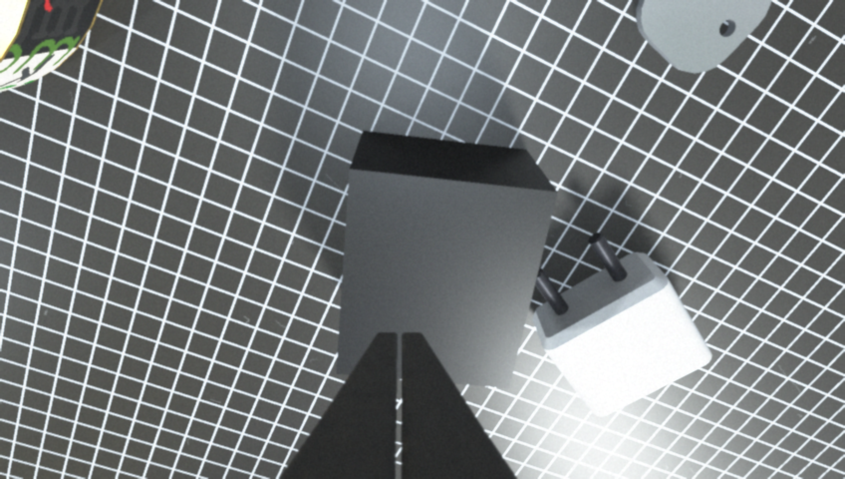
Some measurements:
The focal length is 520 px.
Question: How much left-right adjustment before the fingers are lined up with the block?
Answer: Right: 1.0 centimetres.

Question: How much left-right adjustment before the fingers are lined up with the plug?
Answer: Right: 6.0 centimetres.

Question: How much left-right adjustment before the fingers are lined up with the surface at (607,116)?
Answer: Right: 5.6 centimetres.

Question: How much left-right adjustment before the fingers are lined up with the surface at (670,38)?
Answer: Right: 6.7 centimetres.

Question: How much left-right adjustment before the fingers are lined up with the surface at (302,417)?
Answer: Left: 3.6 centimetres.

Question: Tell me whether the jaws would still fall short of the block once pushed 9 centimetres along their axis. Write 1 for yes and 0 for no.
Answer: 0

